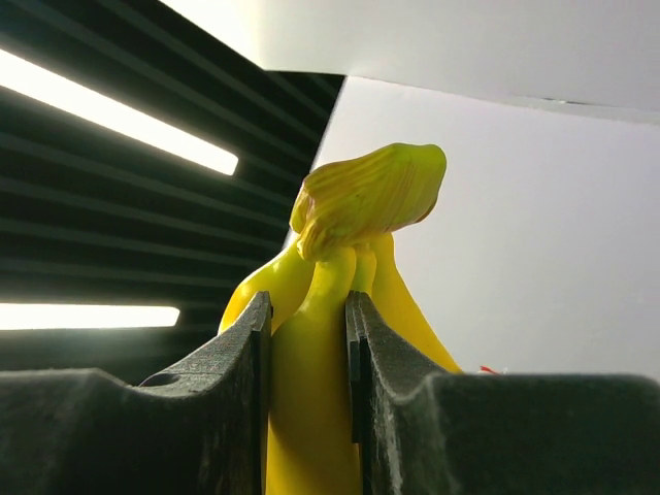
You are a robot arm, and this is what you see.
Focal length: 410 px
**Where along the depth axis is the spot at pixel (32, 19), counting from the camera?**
1460 mm

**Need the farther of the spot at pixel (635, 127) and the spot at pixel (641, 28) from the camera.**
the spot at pixel (635, 127)

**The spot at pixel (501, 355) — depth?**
672 mm

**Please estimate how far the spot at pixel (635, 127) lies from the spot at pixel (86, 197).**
1984 mm

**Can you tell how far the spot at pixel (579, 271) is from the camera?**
622 mm

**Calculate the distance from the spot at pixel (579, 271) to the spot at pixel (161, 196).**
2005 mm

